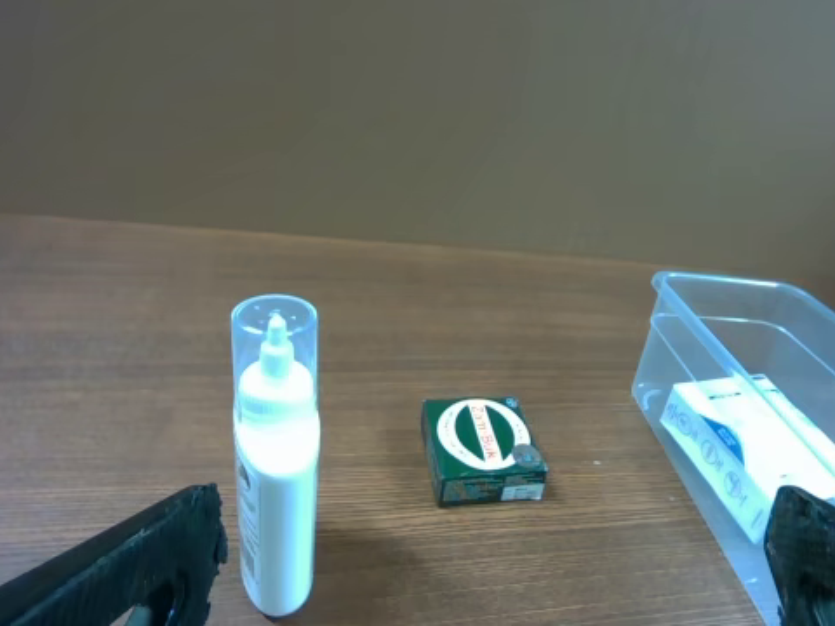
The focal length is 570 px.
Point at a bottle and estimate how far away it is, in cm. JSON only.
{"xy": [275, 322], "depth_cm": 20.1}
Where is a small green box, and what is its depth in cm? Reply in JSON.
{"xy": [487, 466], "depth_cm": 31.4}
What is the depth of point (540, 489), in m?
0.323
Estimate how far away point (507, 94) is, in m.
0.548
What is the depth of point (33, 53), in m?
0.463
